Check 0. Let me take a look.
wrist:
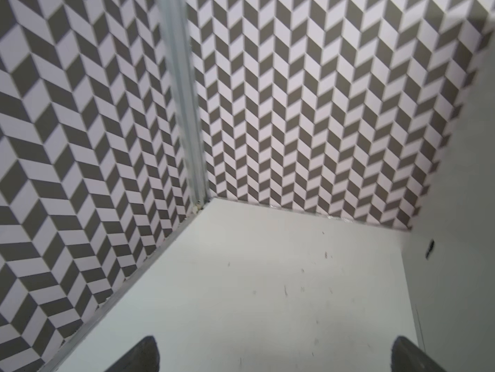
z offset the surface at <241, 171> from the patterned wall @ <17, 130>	24.6 cm
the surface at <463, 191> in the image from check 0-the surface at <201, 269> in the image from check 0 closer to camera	the surface at <463, 191> in the image from check 0
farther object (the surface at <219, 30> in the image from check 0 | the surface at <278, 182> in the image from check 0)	the surface at <278, 182> in the image from check 0
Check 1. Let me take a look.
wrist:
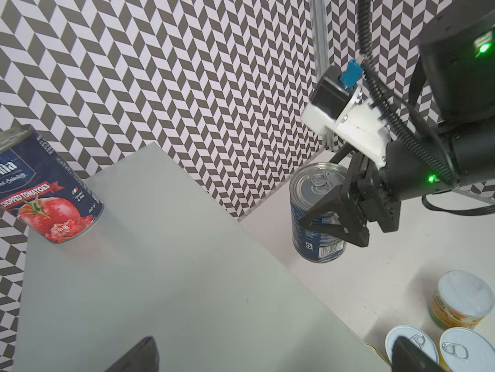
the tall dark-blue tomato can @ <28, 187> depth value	26.7 cm
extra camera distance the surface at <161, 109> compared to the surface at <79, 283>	32.8 cm
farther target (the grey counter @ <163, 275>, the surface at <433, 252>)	the surface at <433, 252>
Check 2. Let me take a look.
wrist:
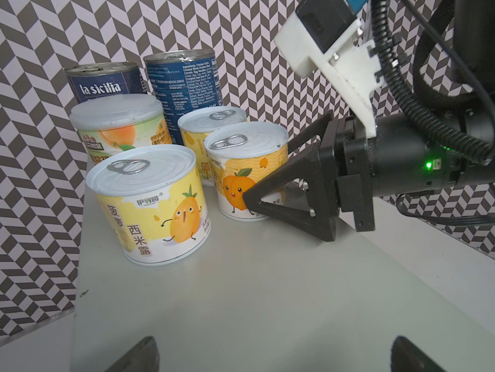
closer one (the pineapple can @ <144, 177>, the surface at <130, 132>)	the pineapple can @ <144, 177>
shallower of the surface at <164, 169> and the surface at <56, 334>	the surface at <164, 169>
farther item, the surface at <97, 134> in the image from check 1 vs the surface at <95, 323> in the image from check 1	the surface at <97, 134> in the image from check 1
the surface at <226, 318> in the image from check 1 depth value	16.5 cm
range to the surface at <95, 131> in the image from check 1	51.0 cm
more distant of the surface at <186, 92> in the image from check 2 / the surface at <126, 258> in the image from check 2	the surface at <186, 92> in the image from check 2
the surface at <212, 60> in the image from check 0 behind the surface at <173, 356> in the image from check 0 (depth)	20.9 cm
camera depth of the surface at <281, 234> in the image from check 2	19.9 cm
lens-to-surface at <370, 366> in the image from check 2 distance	10.8 cm
